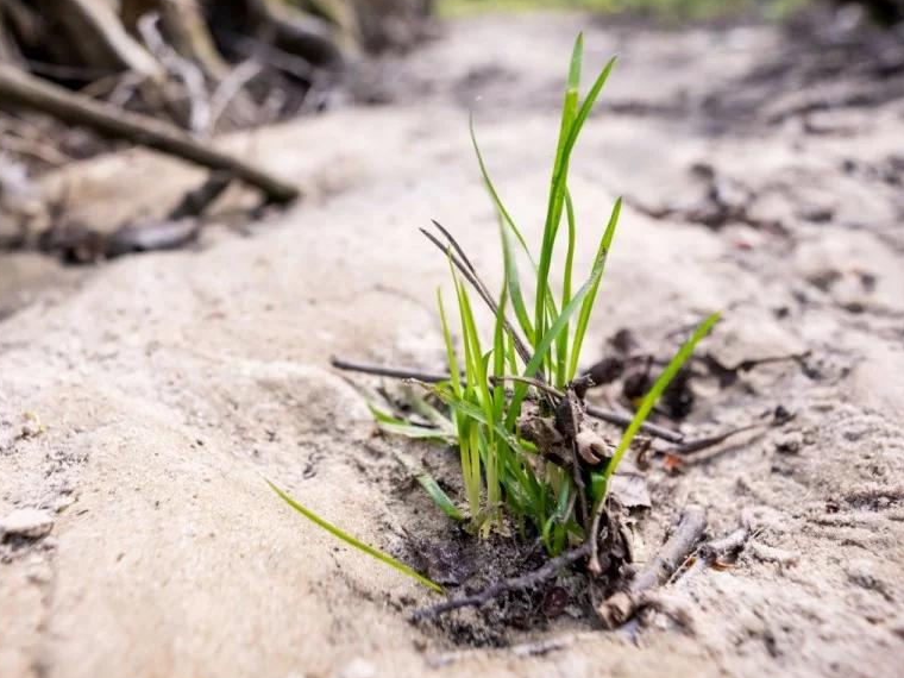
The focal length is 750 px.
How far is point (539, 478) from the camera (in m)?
0.226
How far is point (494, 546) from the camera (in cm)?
22.5
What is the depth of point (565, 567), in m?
0.211
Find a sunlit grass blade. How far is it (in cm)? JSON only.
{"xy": [647, 409], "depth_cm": 18.6}
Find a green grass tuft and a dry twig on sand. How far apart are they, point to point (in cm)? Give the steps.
Green grass tuft: pixel (526, 358), depth ≈ 22.9 cm
Dry twig on sand: pixel (655, 567), depth ≈ 21.0 cm
Gap in the image plane ≈ 6.6 cm
Depth gap = 22.9 − 21.0 = 1.9 cm
Distance = √(gap in the image plane² + depth gap²) = √(6.6² + 1.9²) = 6.9 cm
